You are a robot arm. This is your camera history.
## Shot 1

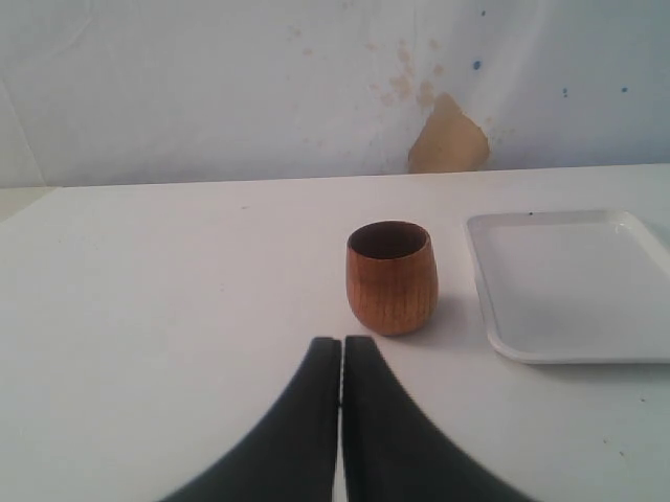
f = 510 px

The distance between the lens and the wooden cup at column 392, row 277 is 39.0cm.
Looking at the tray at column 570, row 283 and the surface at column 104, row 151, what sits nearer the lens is the tray at column 570, row 283.
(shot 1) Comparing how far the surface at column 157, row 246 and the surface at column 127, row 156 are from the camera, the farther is the surface at column 127, row 156.
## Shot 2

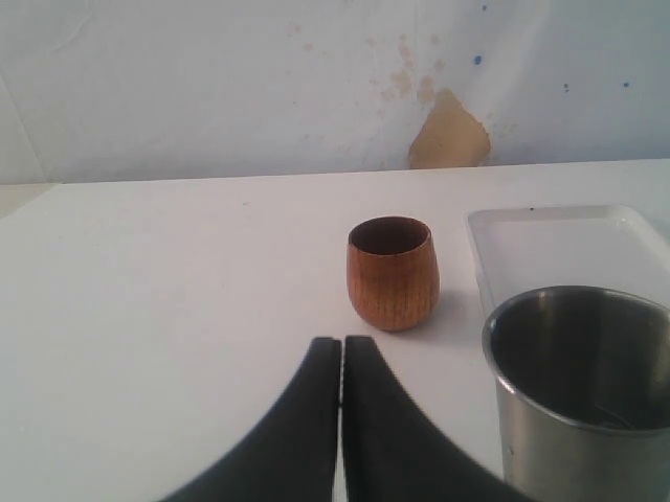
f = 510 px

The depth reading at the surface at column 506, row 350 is 25.4cm.
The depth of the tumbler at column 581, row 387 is 28.2cm.
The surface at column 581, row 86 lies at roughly 66.7cm from the camera.
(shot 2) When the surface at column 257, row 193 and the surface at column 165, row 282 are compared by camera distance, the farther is the surface at column 257, row 193.
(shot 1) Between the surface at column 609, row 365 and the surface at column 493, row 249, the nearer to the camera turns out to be the surface at column 609, row 365.
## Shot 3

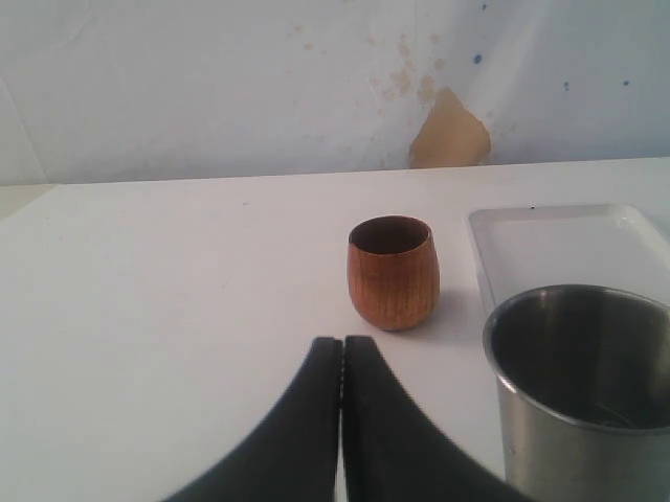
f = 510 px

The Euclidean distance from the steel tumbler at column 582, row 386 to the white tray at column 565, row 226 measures 28.8cm.
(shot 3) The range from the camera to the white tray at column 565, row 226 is 53.5cm.
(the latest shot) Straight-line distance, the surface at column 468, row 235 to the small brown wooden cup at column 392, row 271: 18.6cm.
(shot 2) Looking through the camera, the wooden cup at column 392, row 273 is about 38.2cm away.
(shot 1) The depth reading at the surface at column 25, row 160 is 87.5cm.
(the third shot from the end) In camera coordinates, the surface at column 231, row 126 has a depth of 79.0cm.
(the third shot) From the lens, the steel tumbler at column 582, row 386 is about 28.2cm away.
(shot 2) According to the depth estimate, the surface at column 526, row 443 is 21.8cm from the camera.
